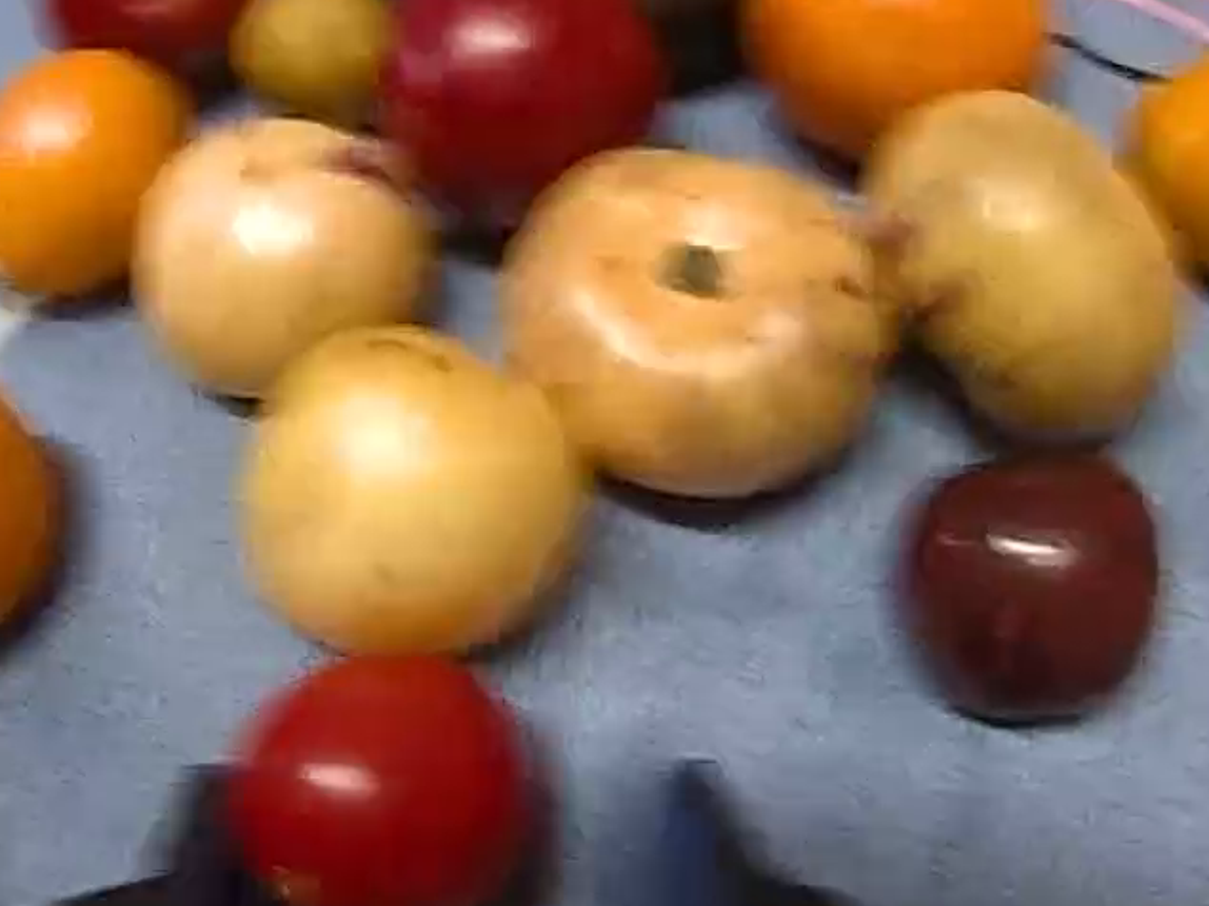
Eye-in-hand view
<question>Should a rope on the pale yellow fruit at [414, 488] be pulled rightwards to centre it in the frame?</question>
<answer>Yes.</answer>
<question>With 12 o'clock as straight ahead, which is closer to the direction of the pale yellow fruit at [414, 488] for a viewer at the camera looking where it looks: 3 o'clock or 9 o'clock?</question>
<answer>9 o'clock.</answer>
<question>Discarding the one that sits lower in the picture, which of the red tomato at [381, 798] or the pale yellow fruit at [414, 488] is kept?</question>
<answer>The pale yellow fruit.</answer>
